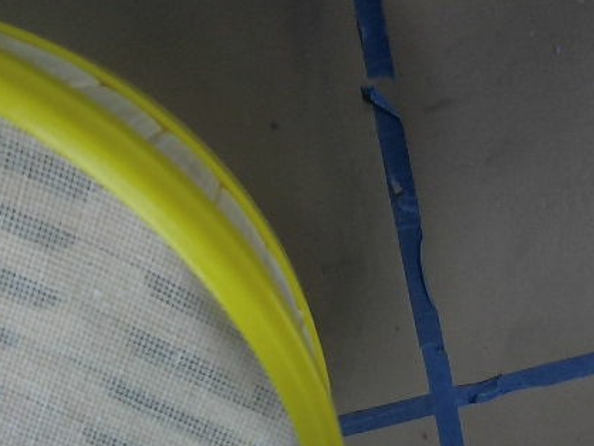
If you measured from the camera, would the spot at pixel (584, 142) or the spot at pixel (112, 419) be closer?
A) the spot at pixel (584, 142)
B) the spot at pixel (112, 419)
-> B
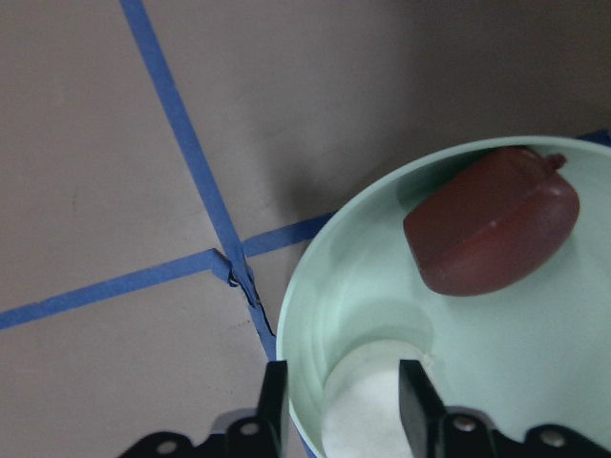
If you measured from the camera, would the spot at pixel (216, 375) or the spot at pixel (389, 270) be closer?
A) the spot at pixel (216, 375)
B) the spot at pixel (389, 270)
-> B
